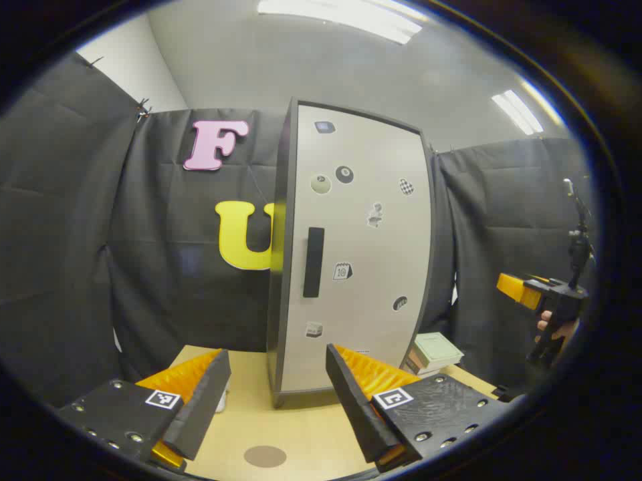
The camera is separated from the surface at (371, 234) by 47 centimeters.
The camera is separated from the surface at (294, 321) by 42 centimeters.
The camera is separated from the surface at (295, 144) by 42 centimeters.
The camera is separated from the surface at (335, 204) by 44 centimeters.
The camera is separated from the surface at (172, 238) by 77 centimeters.
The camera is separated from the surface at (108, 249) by 61 centimeters.
